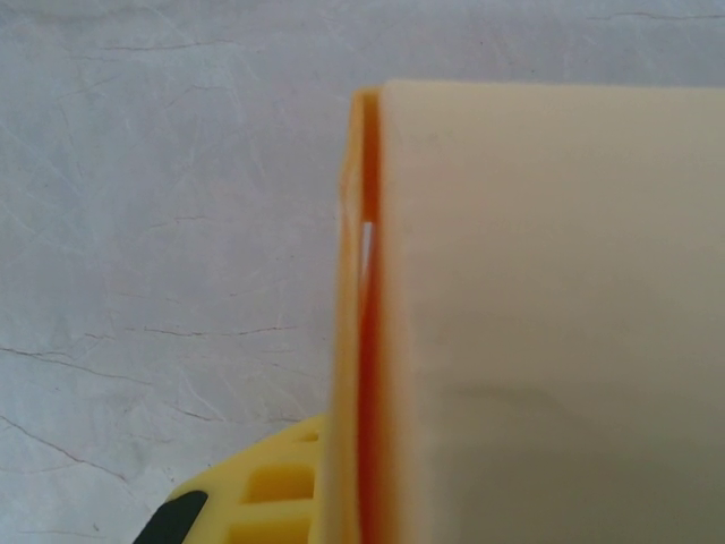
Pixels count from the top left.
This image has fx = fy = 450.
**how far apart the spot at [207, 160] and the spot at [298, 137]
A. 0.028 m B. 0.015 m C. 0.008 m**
A

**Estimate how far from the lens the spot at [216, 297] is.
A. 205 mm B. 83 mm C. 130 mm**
C

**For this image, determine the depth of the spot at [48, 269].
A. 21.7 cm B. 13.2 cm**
B

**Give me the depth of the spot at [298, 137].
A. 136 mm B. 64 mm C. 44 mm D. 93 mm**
A

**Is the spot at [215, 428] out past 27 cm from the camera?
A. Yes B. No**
B

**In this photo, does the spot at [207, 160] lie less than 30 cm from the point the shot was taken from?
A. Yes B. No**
A

